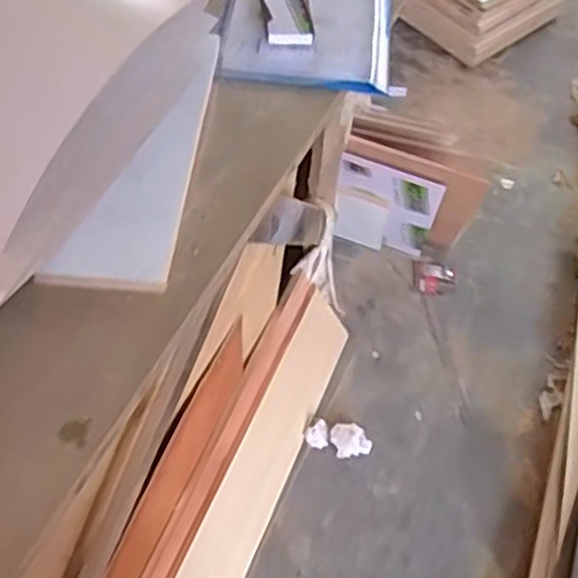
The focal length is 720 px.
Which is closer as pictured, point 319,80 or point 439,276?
point 319,80

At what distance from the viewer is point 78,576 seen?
95.4 centimetres

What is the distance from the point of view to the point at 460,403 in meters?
1.58

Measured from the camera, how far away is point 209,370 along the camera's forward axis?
3.908 feet

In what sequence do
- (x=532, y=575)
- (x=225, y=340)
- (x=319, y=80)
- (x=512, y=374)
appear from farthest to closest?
1. (x=512, y=374)
2. (x=532, y=575)
3. (x=225, y=340)
4. (x=319, y=80)

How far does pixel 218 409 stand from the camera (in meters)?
1.39

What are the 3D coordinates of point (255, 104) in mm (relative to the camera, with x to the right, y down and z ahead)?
(-43, -241, 936)

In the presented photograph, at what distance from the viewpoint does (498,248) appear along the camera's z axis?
73.06 inches

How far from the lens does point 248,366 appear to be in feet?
4.71

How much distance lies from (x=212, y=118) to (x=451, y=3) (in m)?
1.62

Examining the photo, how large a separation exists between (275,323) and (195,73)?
2.175 feet

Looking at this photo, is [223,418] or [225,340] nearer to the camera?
[225,340]

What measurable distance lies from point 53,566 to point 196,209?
45.9 cm

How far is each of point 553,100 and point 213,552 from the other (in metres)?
1.74

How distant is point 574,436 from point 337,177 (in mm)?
735

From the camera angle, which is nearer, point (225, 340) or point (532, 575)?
point (225, 340)

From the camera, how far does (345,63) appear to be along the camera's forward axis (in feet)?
3.19

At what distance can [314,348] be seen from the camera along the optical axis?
1.56m

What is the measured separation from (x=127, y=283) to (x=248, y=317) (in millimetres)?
674

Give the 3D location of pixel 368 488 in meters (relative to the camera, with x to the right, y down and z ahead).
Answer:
(0.161, 0.403, 1.483)

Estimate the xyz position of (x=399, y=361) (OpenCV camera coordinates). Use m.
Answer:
(0.254, 0.166, 1.665)

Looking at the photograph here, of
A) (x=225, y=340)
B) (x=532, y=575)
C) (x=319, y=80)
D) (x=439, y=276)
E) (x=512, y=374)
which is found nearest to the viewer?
(x=319, y=80)

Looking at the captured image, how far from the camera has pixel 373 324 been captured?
172.3 centimetres
